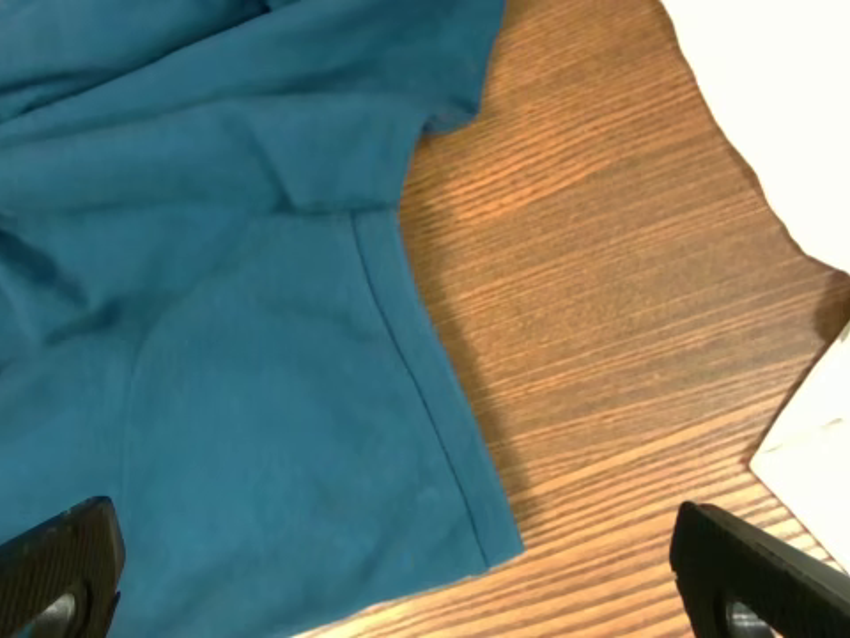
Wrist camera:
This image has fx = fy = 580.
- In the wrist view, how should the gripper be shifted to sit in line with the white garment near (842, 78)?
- Roughly 7.2 inches right and 2.5 inches up.
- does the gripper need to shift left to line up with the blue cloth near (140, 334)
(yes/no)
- Yes.
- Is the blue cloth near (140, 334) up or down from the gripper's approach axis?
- In the tool frame, pointing straight at the blue cloth near (140, 334) requires the gripper to move down.
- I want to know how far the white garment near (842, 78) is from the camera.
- The camera is 9.5 inches from the white garment near (842, 78).
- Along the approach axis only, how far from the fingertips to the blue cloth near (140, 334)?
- The blue cloth near (140, 334) is 7.2 inches ahead.
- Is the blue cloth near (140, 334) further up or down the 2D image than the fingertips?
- The blue cloth near (140, 334) is further up in the 2D image.
